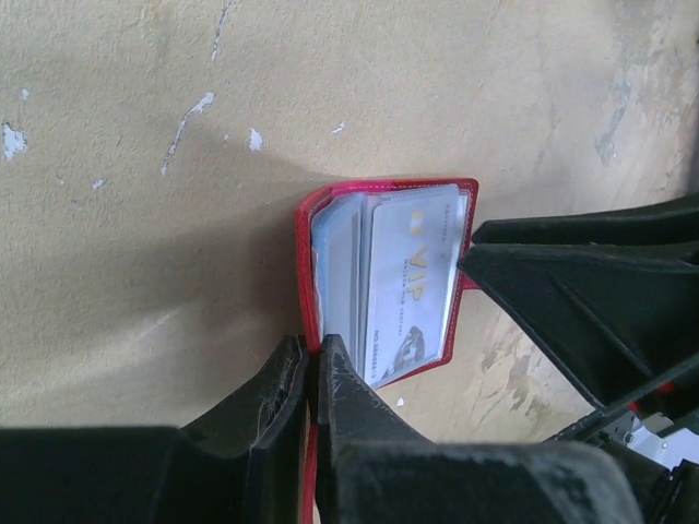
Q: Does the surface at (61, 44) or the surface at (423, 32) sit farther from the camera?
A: the surface at (423, 32)
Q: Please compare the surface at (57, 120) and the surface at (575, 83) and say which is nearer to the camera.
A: the surface at (57, 120)
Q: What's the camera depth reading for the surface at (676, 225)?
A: 183 mm
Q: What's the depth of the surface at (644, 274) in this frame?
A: 165 mm
